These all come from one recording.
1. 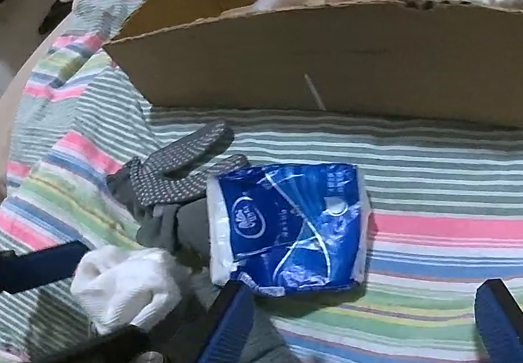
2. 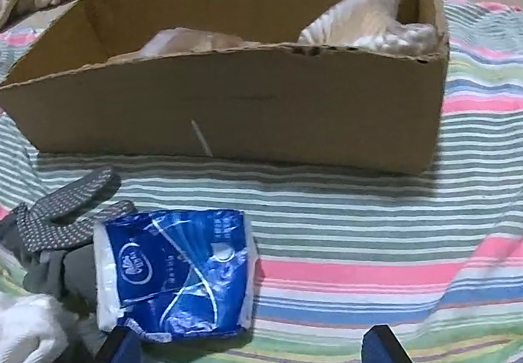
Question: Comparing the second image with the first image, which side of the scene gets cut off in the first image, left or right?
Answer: right

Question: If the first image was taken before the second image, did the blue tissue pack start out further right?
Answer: yes

